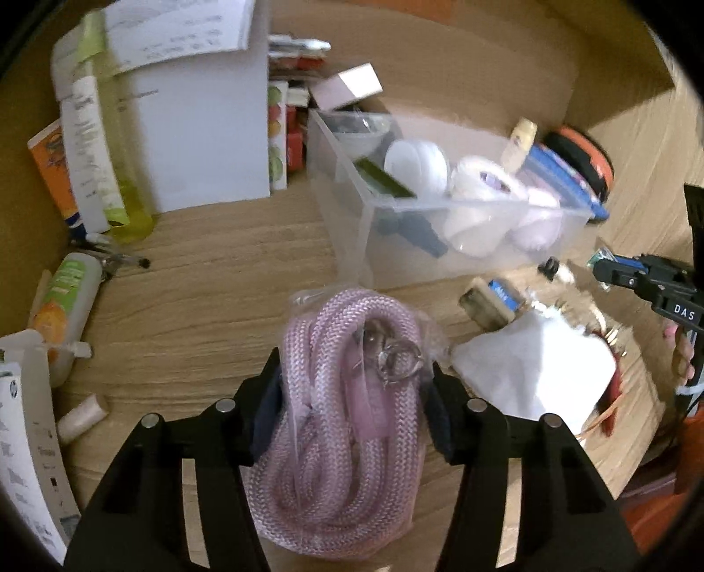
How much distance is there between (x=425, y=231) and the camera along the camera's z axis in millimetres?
139

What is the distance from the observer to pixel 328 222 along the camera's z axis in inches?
8.08

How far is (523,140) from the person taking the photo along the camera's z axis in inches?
13.12

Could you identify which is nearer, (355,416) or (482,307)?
(355,416)

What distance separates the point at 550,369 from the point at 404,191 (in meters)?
0.153

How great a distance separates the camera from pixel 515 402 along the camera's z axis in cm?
12.0

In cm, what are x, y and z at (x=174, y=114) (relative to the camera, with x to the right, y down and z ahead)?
(-14.4, -13.9, 15.0)

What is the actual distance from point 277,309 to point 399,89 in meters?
0.324

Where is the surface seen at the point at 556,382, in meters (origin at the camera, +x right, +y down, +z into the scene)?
(0.116, 0.055, 0.114)

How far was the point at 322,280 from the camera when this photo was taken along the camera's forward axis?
0.185m

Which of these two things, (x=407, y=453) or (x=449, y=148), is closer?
(x=407, y=453)

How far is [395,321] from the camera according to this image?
0.112m

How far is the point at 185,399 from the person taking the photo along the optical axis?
12.0 centimetres

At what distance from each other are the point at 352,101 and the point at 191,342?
260 millimetres

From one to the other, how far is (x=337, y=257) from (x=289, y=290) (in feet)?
0.137

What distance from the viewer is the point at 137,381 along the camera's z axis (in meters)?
0.118

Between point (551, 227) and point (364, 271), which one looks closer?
point (364, 271)

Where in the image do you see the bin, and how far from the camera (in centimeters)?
(440, 238), 14.8 centimeters
